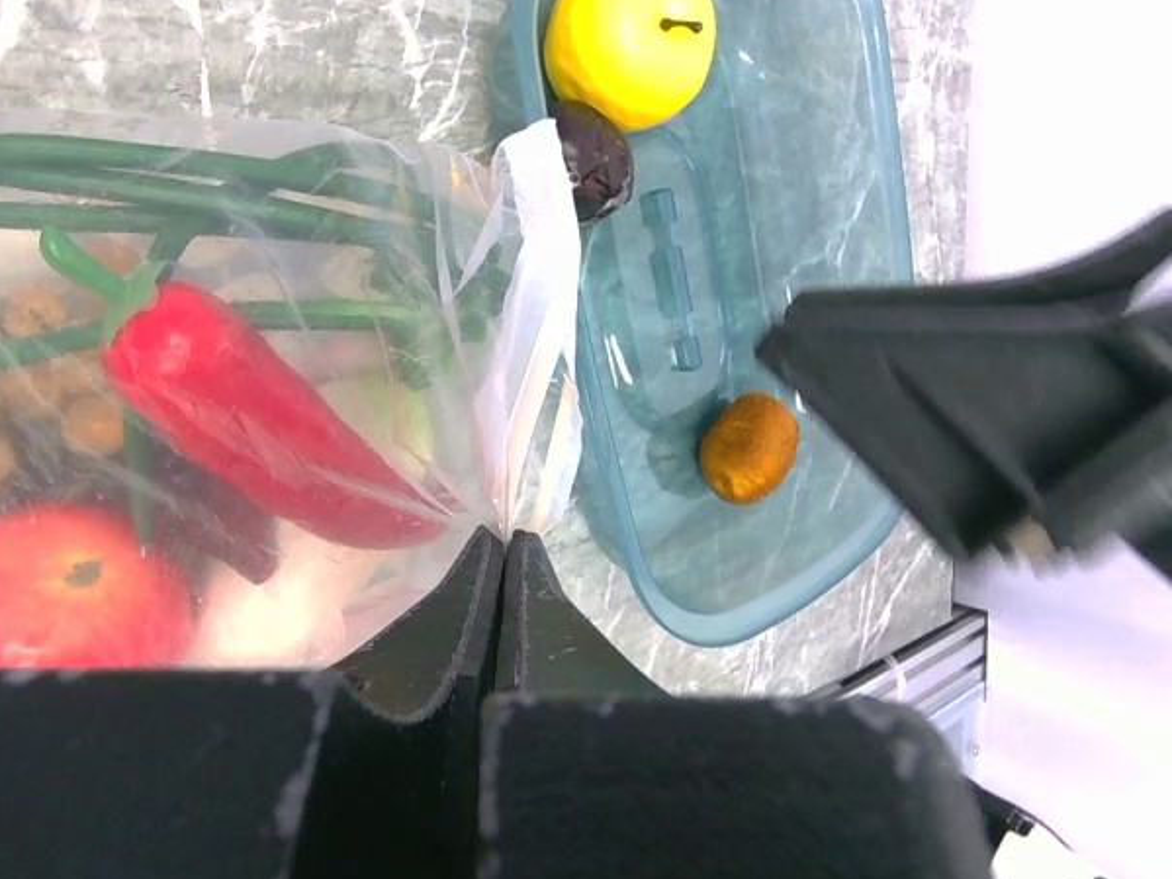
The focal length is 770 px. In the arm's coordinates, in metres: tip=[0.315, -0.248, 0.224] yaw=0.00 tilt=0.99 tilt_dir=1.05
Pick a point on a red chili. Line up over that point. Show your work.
Red chili: pixel (243, 410)
Going straight down, the gripper lands at: (247, 474)
Gap right in the image ~ 0.000 m
Gap up in the image ~ 0.025 m
Image right, in the arm's axes = (cos(yaw), sin(yaw)) = (cos(0.00), sin(0.00)) = (1.000, 0.000)
Image up, in the arm's axes = (-sin(yaw), cos(yaw)) = (0.000, 1.000)
Move = gap right * image right + gap up * image up = 0.000 * (1.000, 0.000) + 0.025 * (0.000, 1.000) = (0.000, 0.025) m
Target = tip + move = (0.315, -0.248) + (0.000, 0.025) = (0.315, -0.223) m
Distance to move = sqrt(0.000**2 + 0.025**2) = 0.025 m
Lined up before the move (within 0.02 m)? 0.025 >= 0.02, so no
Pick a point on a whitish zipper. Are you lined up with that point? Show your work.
Whitish zipper: pixel (542, 277)
Going straight down, the gripper lands at: (247, 474)
Gap right in the image ~ 0.010 m
Gap up in the image ~ 0.054 m
Image right, in the arm's axes = (cos(yaw), sin(yaw)) = (cos(0.00), sin(0.00)) = (1.000, 0.000)
Image up, in the arm's axes = (-sin(yaw), cos(yaw)) = (0.000, 1.000)
Move = gap right * image right + gap up * image up = 0.010 * (1.000, 0.000) + 0.054 * (0.000, 1.000) = (0.010, 0.054) m
Target = tip + move = (0.315, -0.248) + (0.010, 0.054) = (0.325, -0.194) m
Distance to move = sqrt(0.010**2 + 0.054**2) = 0.055 m
Lined up (within 0.02 m)? 0.055 >= 0.02, so no
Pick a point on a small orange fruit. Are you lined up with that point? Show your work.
Small orange fruit: pixel (750, 449)
Going straight down, the gripper lands at: (247, 474)
Gap right in the image ~ 0.278 m
Gap up in the image ~ 0.004 m
Image right, in the arm's axes = (cos(yaw), sin(yaw)) = (cos(0.00), sin(0.00)) = (1.000, 0.000)
Image up, in the arm's axes = (-sin(yaw), cos(yaw)) = (0.000, 1.000)
Move = gap right * image right + gap up * image up = 0.278 * (1.000, 0.000) + 0.004 * (0.000, 1.000) = (0.278, 0.004) m
Target = tip + move = (0.315, -0.248) + (0.278, 0.004) = (0.593, -0.244) m
Distance to move = sqrt(0.278**2 + 0.004**2) = 0.278 m
Lined up (within 0.02 m)? 0.278 >= 0.02, so no
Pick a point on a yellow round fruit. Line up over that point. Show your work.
Yellow round fruit: pixel (631, 42)
Going straight down, the gripper lands at: (247, 474)
Gap right in the image ~ 0.155 m
Gap up in the image ~ 0.189 m
Image right, in the arm's axes = (cos(yaw), sin(yaw)) = (cos(0.00), sin(0.00)) = (1.000, 0.000)
Image up, in the arm's axes = (-sin(yaw), cos(yaw)) = (0.000, 1.000)
Move = gap right * image right + gap up * image up = 0.155 * (1.000, 0.000) + 0.189 * (0.000, 1.000) = (0.155, 0.189) m
Target = tip + move = (0.315, -0.248) + (0.155, 0.189) = (0.470, -0.059) m
Distance to move = sqrt(0.155**2 + 0.189**2) = 0.244 m
Lined up before the move (within 0.02 m)? 0.244 >= 0.02, so no
